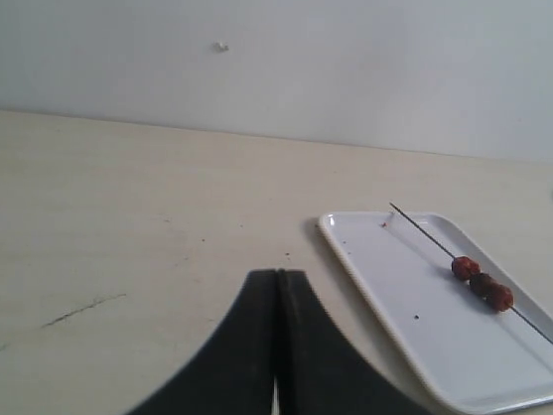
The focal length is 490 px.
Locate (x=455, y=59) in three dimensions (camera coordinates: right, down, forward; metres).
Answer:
(0.278, -0.231, 0.751)

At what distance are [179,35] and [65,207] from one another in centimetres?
27.3

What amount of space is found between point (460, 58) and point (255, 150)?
354mm

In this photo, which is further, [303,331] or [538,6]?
[538,6]

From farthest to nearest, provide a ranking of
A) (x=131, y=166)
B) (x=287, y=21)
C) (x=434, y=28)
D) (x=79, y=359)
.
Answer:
(x=434, y=28), (x=287, y=21), (x=131, y=166), (x=79, y=359)

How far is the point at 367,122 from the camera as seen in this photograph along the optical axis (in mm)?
778

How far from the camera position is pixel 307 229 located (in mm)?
549

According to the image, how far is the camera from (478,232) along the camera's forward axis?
2.085 ft

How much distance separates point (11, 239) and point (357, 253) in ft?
1.096

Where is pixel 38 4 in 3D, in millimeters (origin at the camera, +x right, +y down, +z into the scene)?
(-276, -235, 556)

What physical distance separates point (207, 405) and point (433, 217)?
60.1 centimetres

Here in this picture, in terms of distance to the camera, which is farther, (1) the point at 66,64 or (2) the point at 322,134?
(2) the point at 322,134

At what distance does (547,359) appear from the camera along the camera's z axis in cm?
45.6

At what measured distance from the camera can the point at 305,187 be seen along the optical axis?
63.4 cm

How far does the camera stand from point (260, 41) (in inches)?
25.62

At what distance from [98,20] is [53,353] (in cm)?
41.0

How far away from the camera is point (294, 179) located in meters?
0.646

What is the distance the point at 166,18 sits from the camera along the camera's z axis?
0.602 meters

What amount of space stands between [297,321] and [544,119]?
3.076 feet

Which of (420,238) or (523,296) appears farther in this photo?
(420,238)

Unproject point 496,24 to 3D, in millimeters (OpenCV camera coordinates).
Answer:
(335, -279, 733)

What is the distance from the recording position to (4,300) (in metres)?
0.374

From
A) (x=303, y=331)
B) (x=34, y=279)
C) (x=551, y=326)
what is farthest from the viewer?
(x=551, y=326)
